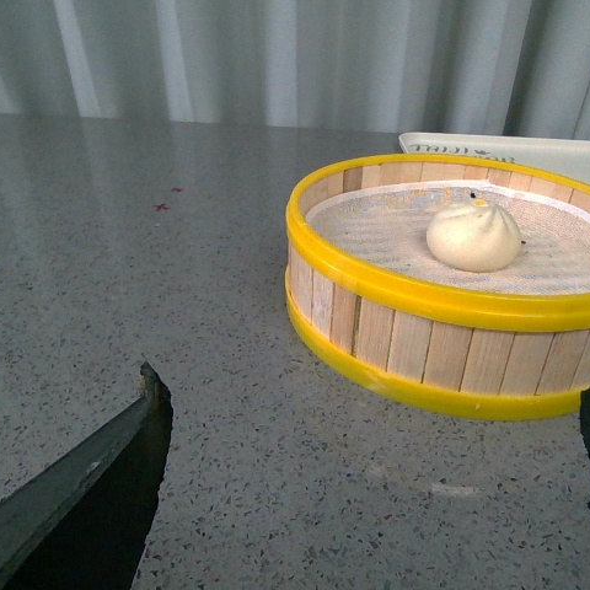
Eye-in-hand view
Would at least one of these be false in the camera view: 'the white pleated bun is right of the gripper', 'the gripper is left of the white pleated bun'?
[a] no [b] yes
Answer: a
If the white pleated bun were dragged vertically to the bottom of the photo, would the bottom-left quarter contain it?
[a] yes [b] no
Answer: b
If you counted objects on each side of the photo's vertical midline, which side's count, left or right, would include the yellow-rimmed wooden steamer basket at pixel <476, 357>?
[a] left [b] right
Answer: b
